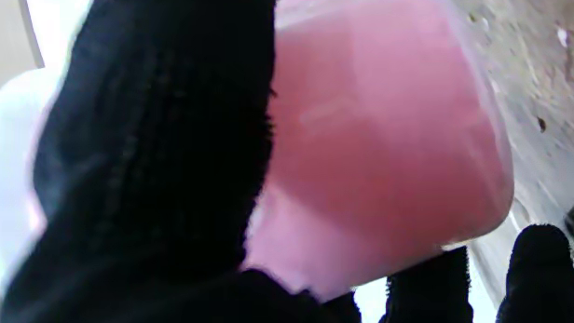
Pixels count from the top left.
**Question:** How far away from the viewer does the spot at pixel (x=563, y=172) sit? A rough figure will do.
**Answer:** Somewhere near 14 cm.

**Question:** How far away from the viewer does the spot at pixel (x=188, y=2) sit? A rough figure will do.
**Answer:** Somewhere near 7 cm.

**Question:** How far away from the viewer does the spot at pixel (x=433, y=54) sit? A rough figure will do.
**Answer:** Somewhere near 9 cm.

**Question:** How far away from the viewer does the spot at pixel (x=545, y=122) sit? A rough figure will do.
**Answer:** Somewhere near 14 cm.

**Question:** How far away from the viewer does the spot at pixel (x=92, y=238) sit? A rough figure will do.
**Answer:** Somewhere near 6 cm.

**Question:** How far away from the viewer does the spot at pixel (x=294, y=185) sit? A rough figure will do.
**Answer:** Somewhere near 9 cm.

